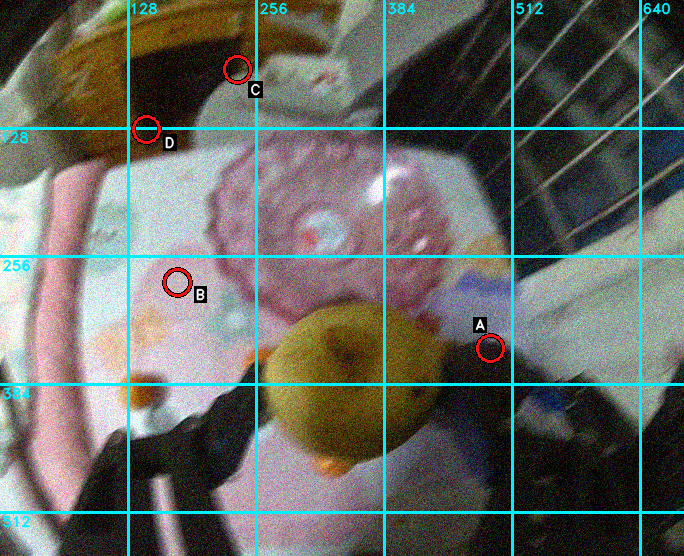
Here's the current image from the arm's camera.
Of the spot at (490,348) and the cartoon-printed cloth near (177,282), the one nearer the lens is the spot at (490,348).
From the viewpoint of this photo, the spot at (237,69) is 111.1 cm away.
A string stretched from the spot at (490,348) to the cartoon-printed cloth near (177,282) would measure 32.5 cm.
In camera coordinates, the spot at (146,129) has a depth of 98.0 cm.
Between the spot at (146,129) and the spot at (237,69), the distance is 55.8 cm.
